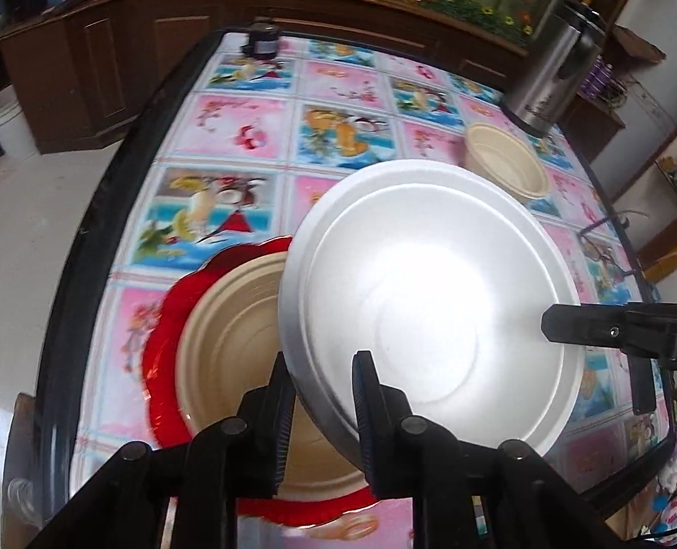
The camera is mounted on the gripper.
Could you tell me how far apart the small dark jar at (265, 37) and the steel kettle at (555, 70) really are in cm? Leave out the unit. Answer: 52.7
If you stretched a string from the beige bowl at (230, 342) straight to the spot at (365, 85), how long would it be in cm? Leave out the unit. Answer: 47.3
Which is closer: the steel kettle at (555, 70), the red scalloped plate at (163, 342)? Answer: red scalloped plate
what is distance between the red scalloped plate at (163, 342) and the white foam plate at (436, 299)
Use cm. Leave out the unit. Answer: 17.7
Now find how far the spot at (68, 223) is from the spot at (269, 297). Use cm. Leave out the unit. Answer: 134.7
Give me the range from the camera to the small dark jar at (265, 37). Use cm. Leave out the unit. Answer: 43.9
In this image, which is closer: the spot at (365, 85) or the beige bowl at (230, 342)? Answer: beige bowl at (230, 342)
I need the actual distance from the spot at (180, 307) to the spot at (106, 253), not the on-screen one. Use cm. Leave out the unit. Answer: 12.3
